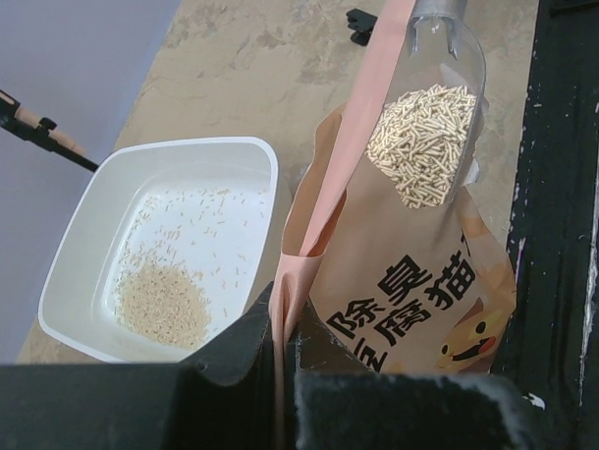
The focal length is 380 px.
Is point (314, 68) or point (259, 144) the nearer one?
point (259, 144)
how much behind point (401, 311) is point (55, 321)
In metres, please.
0.340 metres
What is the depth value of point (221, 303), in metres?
0.467 metres
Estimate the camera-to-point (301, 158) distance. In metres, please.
0.495 metres
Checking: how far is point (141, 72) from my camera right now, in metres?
0.826 metres
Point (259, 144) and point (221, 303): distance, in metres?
0.195 metres
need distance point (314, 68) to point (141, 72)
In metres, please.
0.465 metres
